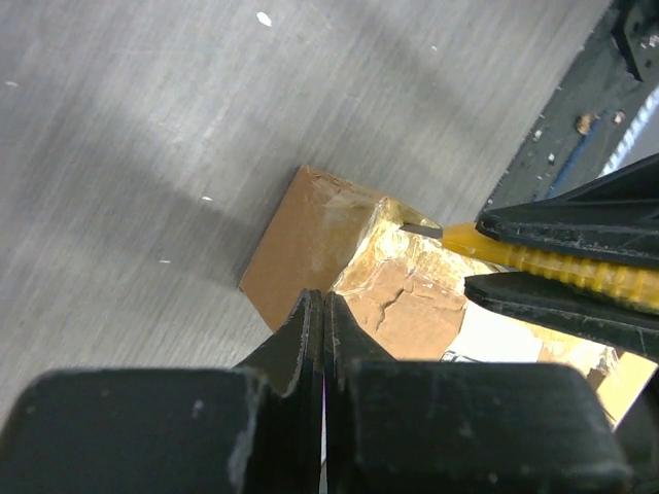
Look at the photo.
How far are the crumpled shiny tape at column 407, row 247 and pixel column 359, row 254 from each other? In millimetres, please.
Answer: About 23 mm
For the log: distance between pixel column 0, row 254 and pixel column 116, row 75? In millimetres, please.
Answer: About 81 mm
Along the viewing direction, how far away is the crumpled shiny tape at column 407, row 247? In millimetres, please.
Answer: About 158 mm
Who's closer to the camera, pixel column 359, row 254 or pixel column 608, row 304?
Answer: Pixel column 608, row 304
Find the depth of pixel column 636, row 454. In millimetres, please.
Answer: About 708 mm
